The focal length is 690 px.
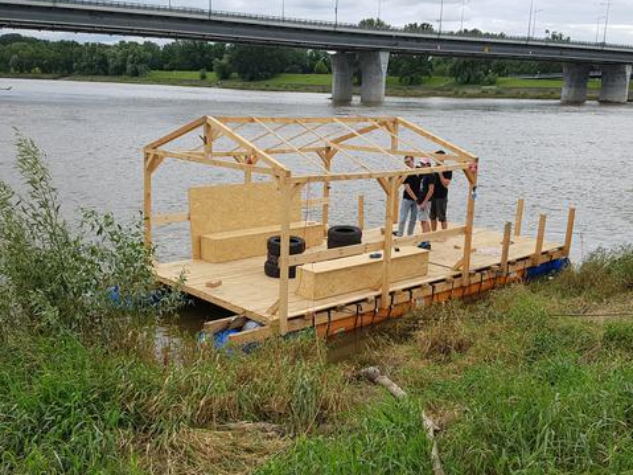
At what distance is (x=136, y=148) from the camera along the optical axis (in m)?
31.9

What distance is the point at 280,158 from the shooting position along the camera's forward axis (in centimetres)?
3086

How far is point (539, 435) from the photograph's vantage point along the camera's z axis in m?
5.08

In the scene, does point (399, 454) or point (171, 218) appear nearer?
point (399, 454)

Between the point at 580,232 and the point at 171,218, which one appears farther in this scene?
the point at 580,232

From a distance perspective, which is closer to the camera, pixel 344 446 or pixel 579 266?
pixel 344 446

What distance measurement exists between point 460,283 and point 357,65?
6936 cm

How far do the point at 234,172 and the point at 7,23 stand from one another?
35.0 metres

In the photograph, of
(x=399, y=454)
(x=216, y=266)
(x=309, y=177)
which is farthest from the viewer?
(x=216, y=266)

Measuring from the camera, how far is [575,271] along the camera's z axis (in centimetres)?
1333

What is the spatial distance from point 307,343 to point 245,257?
383cm

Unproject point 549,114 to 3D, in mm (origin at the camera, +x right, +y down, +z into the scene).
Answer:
(22419, -11850, 65241)

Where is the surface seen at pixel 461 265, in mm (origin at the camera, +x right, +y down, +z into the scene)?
(2688, 513, 12585)

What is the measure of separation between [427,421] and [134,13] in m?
51.6

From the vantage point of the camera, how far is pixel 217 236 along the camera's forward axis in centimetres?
1228

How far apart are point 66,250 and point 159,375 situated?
171 cm

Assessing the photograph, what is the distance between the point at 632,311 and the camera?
1035 centimetres

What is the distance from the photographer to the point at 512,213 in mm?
21394

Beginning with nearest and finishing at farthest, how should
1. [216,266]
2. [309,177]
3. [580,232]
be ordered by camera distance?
[309,177], [216,266], [580,232]

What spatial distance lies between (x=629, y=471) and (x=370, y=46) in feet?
216

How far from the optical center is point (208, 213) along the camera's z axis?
1227 centimetres

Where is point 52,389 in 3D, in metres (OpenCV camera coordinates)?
(-2.18, 1.25, 5.76)

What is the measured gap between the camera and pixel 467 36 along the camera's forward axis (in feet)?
238
